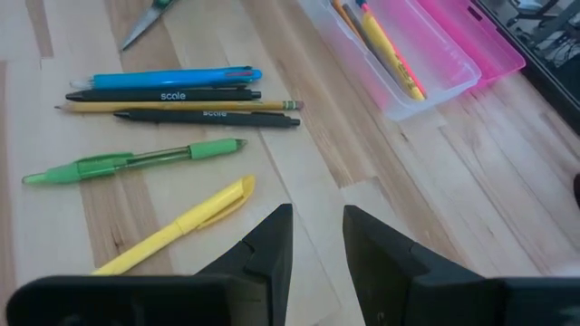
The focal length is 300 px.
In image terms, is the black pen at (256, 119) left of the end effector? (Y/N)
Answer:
Y
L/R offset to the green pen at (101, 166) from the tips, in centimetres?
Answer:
left 13.4 cm
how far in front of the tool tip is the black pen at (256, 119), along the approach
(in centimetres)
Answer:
approximately 15.0 cm
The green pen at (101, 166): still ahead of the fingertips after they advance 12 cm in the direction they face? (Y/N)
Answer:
N
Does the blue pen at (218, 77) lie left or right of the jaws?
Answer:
left
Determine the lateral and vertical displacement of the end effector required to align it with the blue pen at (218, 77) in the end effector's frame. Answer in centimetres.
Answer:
left 7.3 cm; up 3.8 cm
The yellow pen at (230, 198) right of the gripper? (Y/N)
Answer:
N
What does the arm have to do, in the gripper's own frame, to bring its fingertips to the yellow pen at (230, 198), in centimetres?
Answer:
left 5.3 cm; down 3.8 cm; forward 8.9 cm
